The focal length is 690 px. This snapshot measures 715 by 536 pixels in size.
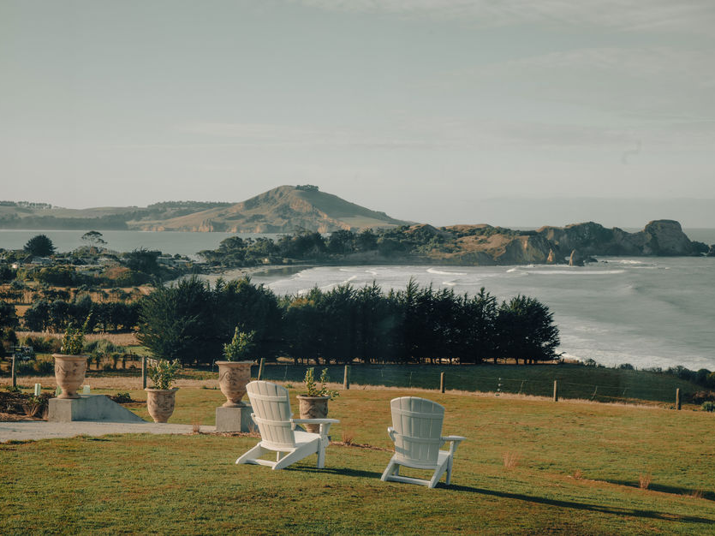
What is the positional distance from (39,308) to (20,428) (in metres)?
57.5

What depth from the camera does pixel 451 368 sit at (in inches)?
1925

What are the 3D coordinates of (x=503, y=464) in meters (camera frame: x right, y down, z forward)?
(2.77, 3.73, 13.18)

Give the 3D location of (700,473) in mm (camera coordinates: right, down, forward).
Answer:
(6704, 4019, 13712)

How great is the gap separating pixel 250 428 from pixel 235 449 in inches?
105

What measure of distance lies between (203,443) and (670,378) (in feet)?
137

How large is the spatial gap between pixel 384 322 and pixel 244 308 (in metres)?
11.2

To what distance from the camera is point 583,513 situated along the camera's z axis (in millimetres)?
8392

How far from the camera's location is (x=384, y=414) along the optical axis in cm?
1952

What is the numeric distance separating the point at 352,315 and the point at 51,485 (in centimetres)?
4869

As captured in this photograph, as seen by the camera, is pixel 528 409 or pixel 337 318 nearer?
pixel 528 409

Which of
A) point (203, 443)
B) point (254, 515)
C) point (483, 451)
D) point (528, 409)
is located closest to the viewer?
point (254, 515)

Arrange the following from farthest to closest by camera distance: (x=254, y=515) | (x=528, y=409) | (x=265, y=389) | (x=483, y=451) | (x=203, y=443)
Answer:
(x=528, y=409), (x=483, y=451), (x=203, y=443), (x=265, y=389), (x=254, y=515)

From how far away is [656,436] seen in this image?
17.2 metres

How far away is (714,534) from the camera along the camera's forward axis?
26.6 feet

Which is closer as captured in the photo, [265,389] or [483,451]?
[265,389]

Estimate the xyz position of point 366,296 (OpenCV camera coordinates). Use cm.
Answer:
(72, 245, 5897)

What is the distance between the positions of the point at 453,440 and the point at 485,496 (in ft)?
2.68

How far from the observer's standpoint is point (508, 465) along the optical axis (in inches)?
504

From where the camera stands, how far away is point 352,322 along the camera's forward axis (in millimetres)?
55785

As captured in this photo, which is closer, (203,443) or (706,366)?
(203,443)

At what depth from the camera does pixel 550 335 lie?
57.0 metres

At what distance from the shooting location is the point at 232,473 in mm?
8630
